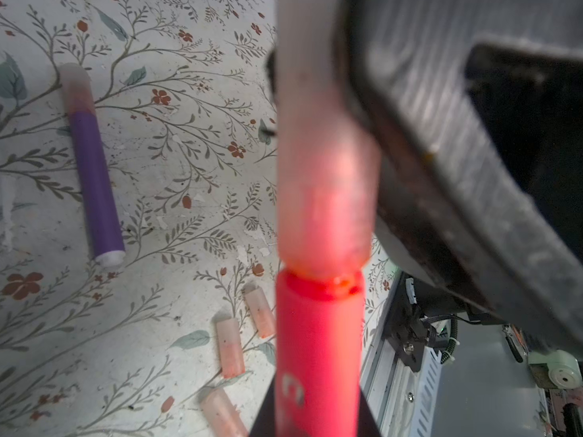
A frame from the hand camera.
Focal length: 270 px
the surface at (139, 212) camera distance: 20 centimeters
measured depth of the surface at (259, 249): 25 centimeters
Euclidean distance the surface at (154, 367) to the surface at (213, 102): 22 centimeters
farther target (the surface at (213, 102), the surface at (194, 282)): the surface at (213, 102)
